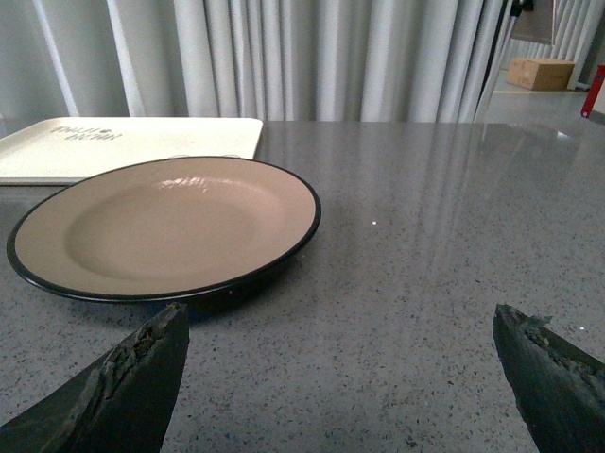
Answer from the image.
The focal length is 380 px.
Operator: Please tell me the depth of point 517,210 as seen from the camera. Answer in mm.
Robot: 405 millimetres
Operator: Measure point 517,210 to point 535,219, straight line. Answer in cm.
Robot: 2.2 centimetres
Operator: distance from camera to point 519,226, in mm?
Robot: 376 millimetres
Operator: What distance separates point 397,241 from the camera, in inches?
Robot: 13.7 inches
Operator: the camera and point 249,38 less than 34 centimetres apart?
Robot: nope
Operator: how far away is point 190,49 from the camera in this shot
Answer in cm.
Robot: 64.2 centimetres
